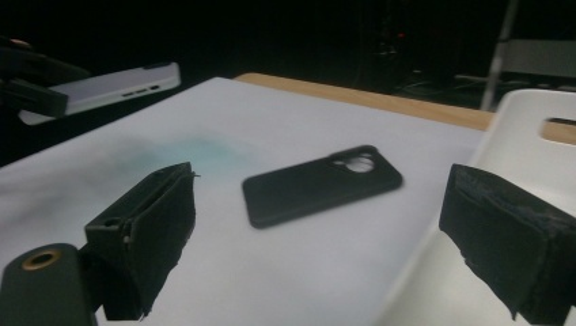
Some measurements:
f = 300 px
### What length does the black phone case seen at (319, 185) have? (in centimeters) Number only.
16

